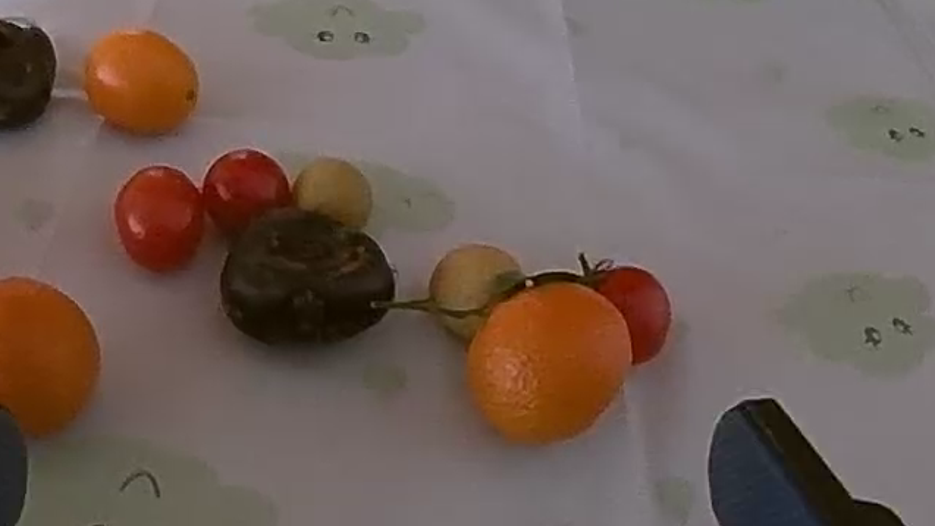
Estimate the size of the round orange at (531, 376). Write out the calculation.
Real size ≈ 4.1 cm
Opposite edges: (487, 421), (606, 302)
Size in pixels = √((606 − 487)² + (421 − 302)²) = 168 px
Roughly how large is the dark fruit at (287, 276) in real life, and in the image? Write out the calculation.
Real size ≈ 4.3 cm
Opposite edges: (229, 251), (380, 316)
Size in pixels = √((380 − 229)² + (316 − 251)²) = 164 px
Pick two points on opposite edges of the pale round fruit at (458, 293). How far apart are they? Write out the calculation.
Real size ≈ 2.6 cm
Opposite edges: (435, 320), (500, 248)
Size in pixels = √((500 − 435)² + (320 − 248)²) = 97 px
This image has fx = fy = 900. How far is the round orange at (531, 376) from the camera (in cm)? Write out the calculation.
Distance = focal length × real size / size in pixels = 900 × 4.1 / 168 = 22.0 cm
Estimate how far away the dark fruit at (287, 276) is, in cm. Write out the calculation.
Distance = focal length × real size / size in pixels = 900 × 4.3 / 164 = 23.6 cm
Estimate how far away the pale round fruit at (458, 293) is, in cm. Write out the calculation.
Distance = focal length × real size / size in pixels = 900 × 2.6 / 97 = 24.1 cm
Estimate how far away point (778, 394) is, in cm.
23.4
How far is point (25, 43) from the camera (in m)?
0.294
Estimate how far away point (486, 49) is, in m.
0.350
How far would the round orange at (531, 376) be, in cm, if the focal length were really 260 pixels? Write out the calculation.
Distance = focal length × real size / size in pixels = 260 × 4.1 / 168 = 6.3 cm
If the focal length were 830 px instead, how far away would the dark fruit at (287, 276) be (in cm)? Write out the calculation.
Distance = focal length × real size / size in pixels = 830 × 4.3 / 164 = 21.8 cm
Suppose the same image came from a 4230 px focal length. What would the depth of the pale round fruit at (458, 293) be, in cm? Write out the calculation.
Distance = focal length × real size / size in pixels = 4230 × 2.6 / 97 = 113.4 cm
